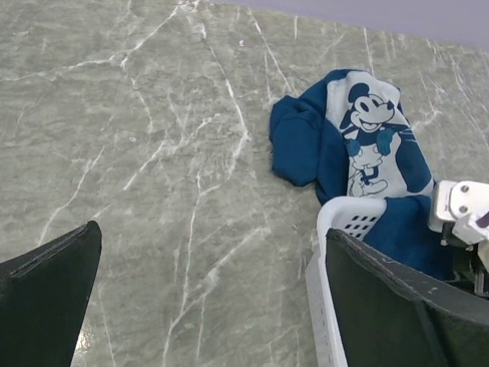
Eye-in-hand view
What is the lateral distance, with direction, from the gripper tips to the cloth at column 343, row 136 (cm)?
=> Approximately 14.4 cm to the right.
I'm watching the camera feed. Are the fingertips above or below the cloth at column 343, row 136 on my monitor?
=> The fingertips appear below the cloth at column 343, row 136 in the picture.
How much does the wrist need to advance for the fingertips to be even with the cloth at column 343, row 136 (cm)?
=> Looks like 27.4 cm.
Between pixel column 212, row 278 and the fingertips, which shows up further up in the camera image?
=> In the camera image, the fingertips appear further up.
